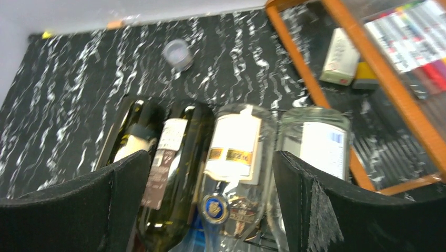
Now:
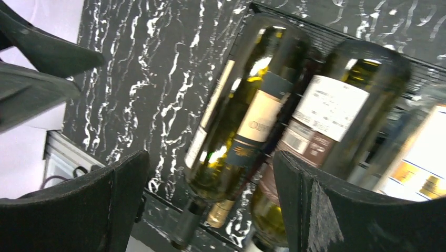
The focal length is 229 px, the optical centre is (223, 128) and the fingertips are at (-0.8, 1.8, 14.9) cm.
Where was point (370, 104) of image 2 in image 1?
[192, 130]
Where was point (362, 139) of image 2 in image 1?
[196, 154]
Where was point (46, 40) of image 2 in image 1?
out of view
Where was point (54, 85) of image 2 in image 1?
out of view
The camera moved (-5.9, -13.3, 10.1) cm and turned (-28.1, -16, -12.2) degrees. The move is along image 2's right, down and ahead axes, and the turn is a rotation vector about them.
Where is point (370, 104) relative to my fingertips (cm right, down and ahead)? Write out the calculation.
Same point in image 1: (192, 130)
Lens distortion: small
Without the rotation = (192, 130) rotated by (28.1, 16, 12.2) degrees = (271, 8)
Shift in x = 271 − 370 = -99 px
Pixels from centre = 271 − 223 = 48 px
Depth = (focal length × move right − pixels from centre × move ahead) ÷ shift = (229 × (-5.9) − 48 × 10.1) ÷ (-99) = (-1351.1 − 484.8) ÷ (-99) = -1835.9 ÷ (-99) = 18.5 cm
Right of the camera ≈ 12.0 cm
Down from the camera ≈ -2.0 cm
From the fingertips = (right, down, depth) − fingertips = (12.0, -2.0, 18.5) − (-0.8, 1.8, 14.9) = (12.8, -3.8, 3.6) cm
Between the fingers? no
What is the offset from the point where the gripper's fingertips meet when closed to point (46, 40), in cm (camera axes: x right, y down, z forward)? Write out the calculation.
Same point in image 1: out of view, so can't triangulate
Depth by eye ≈ 24.8 cm
Right of the camera ≈ -19.5 cm
Down from the camera ≈ -9.7 cm
From the fingertips = (right, down, depth) − fingertips = (-19.5, -9.7, 24.8) − (-0.8, 1.8, 14.9) = (-18.7, -11.5, 9.9) cm
Between the fingers? no
